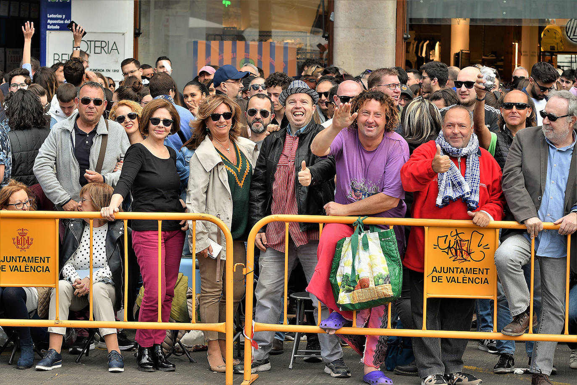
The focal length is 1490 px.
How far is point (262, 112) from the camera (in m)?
14.66
